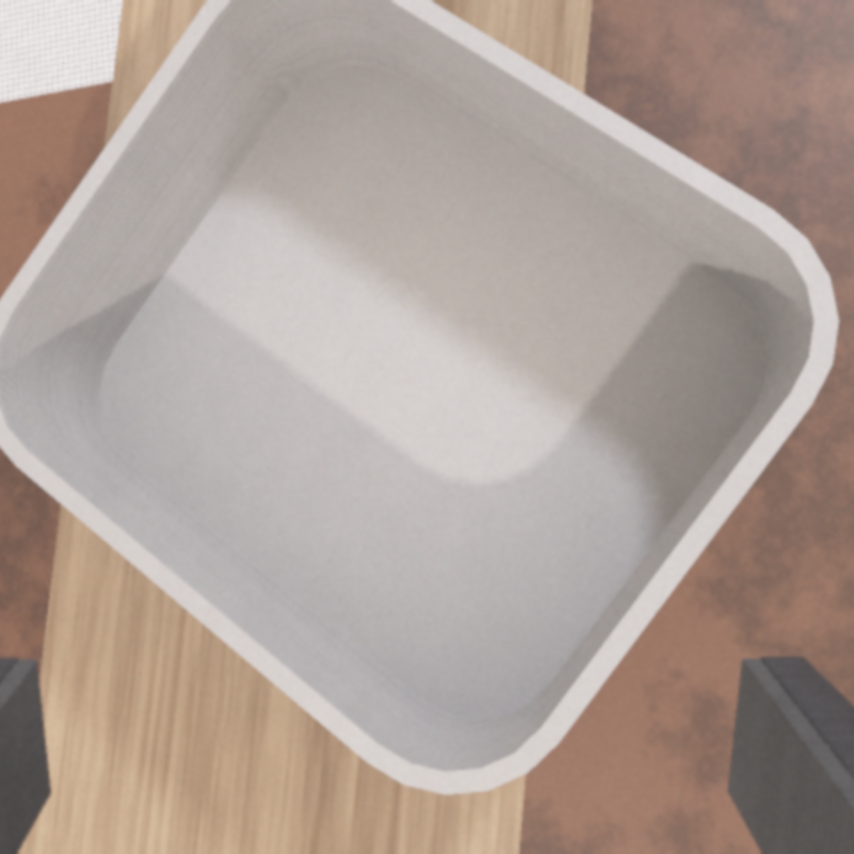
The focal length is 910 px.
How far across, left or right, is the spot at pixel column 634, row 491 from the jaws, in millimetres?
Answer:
Right 105 millimetres
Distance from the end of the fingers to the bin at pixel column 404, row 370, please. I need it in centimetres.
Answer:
Around 32.1 centimetres
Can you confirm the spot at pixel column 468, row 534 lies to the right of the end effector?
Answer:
Yes
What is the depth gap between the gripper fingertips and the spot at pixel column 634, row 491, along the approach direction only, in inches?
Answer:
Around 11.1 inches
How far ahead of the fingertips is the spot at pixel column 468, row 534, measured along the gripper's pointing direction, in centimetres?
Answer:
Around 28.9 centimetres
